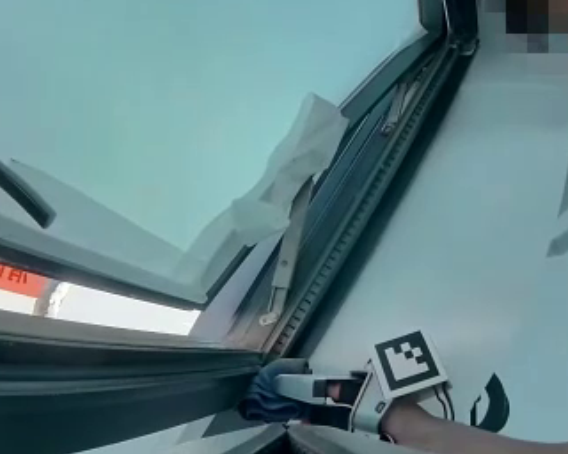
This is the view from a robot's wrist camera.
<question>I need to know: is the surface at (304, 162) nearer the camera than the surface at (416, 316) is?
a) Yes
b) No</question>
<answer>b)</answer>
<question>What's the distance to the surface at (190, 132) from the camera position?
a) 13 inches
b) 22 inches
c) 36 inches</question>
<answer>a)</answer>
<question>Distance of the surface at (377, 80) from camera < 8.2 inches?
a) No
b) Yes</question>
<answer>a)</answer>
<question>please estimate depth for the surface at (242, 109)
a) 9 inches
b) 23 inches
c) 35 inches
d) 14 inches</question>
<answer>d)</answer>
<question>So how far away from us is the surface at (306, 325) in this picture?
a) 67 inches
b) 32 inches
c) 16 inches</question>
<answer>c)</answer>
